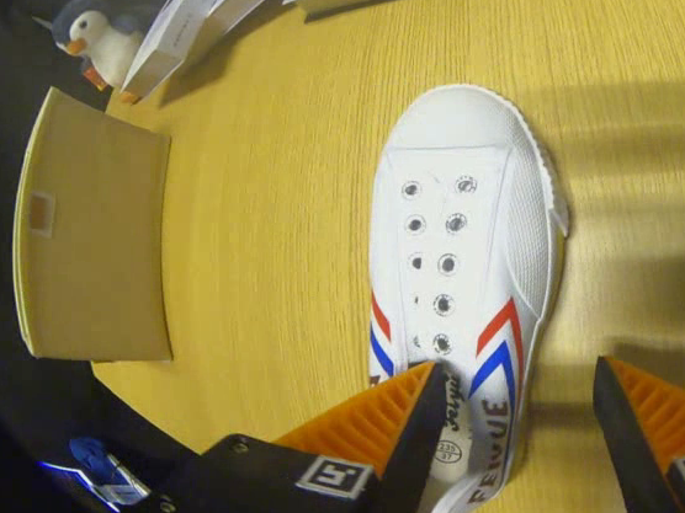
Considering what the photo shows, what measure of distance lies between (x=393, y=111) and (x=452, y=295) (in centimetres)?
15.5

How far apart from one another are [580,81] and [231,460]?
24.8cm

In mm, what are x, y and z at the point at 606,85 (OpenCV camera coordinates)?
(136, -108, 165)

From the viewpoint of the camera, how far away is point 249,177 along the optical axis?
0.328 meters

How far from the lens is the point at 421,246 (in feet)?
0.553

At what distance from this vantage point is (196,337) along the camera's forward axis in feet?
1.201

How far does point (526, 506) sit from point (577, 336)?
126 mm

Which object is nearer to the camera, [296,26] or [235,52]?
[296,26]

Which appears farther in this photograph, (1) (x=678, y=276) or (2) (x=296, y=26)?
(2) (x=296, y=26)

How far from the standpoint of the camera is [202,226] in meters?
0.367

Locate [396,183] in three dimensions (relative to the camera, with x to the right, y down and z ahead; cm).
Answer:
(2.4, -3.8, 18.1)

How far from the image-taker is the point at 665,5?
13.9cm

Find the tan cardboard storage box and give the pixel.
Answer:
(86, 230)

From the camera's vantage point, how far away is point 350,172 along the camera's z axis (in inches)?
10.32

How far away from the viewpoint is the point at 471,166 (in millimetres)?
158

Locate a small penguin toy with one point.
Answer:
(93, 36)

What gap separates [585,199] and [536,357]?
0.316 feet

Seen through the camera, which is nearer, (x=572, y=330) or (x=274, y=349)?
(x=572, y=330)

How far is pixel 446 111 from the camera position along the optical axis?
0.170 metres
